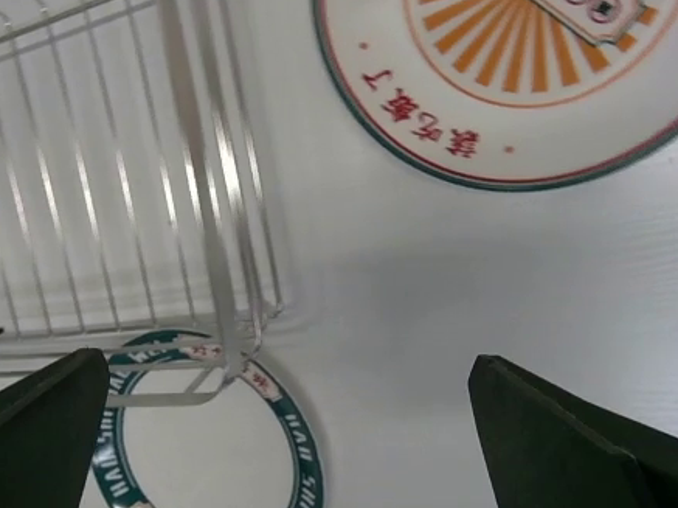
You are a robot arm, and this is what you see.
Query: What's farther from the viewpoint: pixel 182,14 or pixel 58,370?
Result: Of pixel 182,14 and pixel 58,370, the one farther from the camera is pixel 182,14.
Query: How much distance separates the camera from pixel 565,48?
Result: The distance from the camera to pixel 565,48 is 29 centimeters.
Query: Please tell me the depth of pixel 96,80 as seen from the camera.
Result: The camera sees pixel 96,80 at a depth of 38 centimeters.
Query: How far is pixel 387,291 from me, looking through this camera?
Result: The z-distance from the camera to pixel 387,291 is 34 centimeters.
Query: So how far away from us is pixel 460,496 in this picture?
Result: The depth of pixel 460,496 is 34 centimeters.
